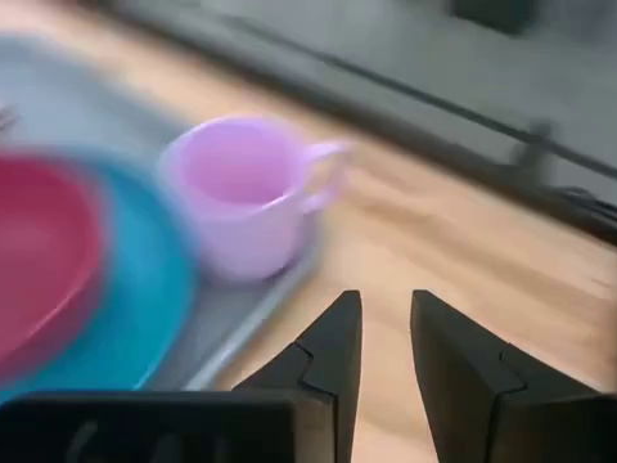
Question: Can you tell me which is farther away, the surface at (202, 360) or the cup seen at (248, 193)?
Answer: the cup seen at (248, 193)

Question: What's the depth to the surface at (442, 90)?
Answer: 201.8 cm

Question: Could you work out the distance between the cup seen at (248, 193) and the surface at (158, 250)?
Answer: 7.7 cm

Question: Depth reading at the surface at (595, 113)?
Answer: 195.9 cm

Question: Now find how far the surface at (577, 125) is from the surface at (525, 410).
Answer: 230.0 cm

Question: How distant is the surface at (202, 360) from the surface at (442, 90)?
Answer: 204.9 cm

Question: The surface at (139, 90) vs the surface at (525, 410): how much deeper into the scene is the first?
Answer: 40.9 cm

